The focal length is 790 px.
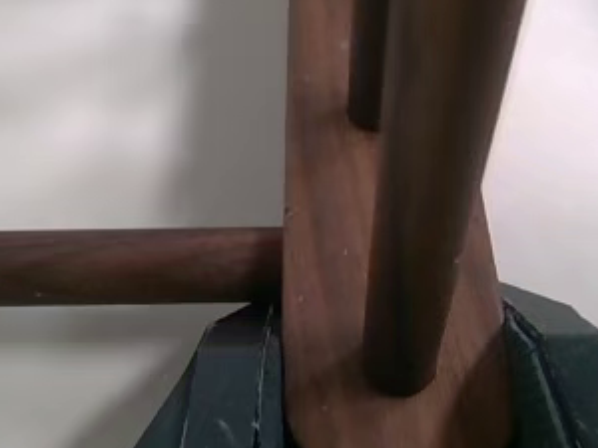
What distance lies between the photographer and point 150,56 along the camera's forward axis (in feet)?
0.492

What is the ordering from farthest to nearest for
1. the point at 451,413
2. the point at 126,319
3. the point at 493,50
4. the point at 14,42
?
the point at 14,42, the point at 126,319, the point at 451,413, the point at 493,50

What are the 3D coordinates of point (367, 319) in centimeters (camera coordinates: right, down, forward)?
(0.7, 0.9, 7.7)

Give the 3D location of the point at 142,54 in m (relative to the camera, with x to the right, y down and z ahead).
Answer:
(-0.030, -0.032, 0.150)

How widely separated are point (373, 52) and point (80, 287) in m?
0.045

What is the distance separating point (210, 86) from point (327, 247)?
0.207 feet

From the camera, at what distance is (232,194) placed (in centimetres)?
12.8

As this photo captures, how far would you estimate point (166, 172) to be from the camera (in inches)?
5.13

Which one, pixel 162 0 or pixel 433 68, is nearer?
pixel 433 68

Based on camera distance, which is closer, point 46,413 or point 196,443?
point 196,443

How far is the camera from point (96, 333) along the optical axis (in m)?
0.108

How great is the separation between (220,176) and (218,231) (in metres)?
0.033

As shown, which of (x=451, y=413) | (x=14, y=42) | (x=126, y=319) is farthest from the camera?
(x=14, y=42)

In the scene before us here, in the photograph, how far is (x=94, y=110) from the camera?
5.51 inches

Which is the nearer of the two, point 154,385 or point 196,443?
point 196,443

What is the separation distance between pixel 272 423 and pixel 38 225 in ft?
0.212

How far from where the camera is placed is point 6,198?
0.127m

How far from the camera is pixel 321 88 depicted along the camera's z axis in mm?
108

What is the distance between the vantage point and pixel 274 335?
85 millimetres

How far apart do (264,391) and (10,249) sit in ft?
0.133

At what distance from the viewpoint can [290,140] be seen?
0.103 meters

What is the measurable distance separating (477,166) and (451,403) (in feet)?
0.094

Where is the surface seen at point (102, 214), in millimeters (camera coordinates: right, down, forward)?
(-31, -2, 124)
